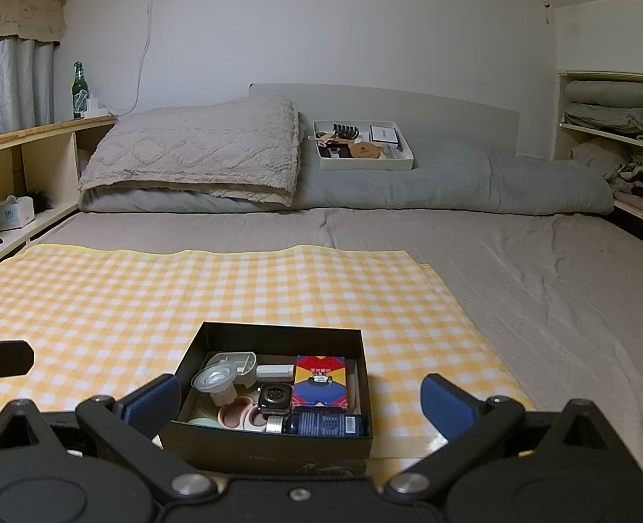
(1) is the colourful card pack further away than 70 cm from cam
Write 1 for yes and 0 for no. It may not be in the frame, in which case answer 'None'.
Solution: 0
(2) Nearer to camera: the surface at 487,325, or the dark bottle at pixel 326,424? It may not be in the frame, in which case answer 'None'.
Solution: the dark bottle at pixel 326,424
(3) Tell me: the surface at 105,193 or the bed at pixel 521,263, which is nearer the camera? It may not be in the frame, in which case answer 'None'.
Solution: the bed at pixel 521,263
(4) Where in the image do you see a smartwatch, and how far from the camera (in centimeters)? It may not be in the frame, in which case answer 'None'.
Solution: 276,396, 39.7 cm
